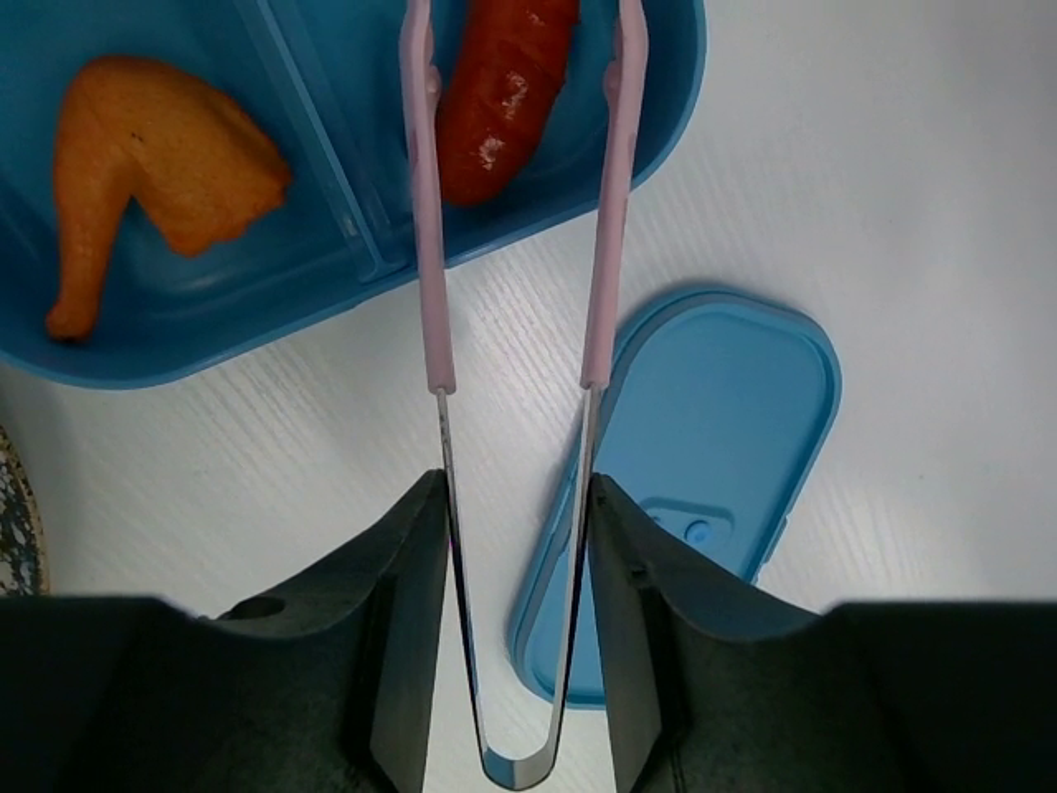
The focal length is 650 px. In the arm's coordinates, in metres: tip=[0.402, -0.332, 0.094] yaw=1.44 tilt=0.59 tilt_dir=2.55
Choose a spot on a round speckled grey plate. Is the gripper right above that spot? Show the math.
Round speckled grey plate: pixel (23, 569)
Spot straight below the gripper: (460, 384)
Gap right in the picture ≈ -0.132 m
Gap up in the picture ≈ -0.041 m
Picture right, in the arm's axes = (cos(yaw), sin(yaw)) = (cos(1.44), sin(1.44)) = (0.130, 0.991)
Picture up, in the arm's axes = (-sin(yaw), cos(yaw)) = (-0.991, 0.130)
Move = gap right × picture right + gap up × picture up = -0.132 × (0.130, 0.991) + (-0.041) × (-0.991, 0.130) = (0.023, -0.136) m
New position = tip + move = (0.402, -0.332) + (0.023, -0.136) = (0.425, -0.468) m
Length of the move = √(0.023² + (-0.136)²) = 0.138 m
Lined up (within 0.02 m)? 0.138 ≥ 0.02, so no
